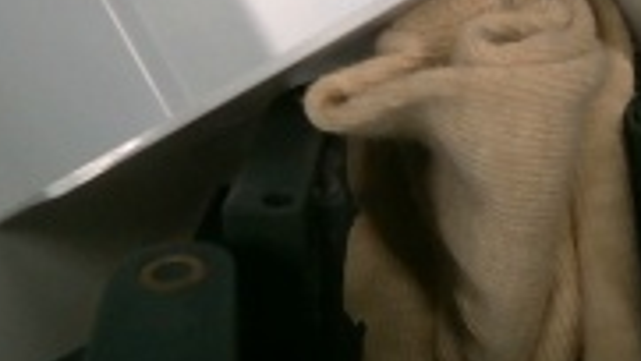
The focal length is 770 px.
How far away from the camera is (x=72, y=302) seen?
9.4 cm

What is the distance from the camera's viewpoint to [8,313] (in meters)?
0.084

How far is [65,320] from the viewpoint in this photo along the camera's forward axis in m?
0.092

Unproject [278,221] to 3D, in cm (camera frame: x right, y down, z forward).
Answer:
(-0.3, 0.3, 6.7)

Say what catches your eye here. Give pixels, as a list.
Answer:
- bunched beige knit cloth [494,245]

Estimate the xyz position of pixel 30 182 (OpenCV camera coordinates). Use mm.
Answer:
(-35, 0, 98)

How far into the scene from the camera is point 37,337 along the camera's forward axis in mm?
86

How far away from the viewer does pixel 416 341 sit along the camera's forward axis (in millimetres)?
84

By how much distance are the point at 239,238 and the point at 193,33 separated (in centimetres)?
7.6

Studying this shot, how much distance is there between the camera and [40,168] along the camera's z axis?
4.01 inches

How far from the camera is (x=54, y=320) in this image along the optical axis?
90mm

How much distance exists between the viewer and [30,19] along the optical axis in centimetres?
11.9
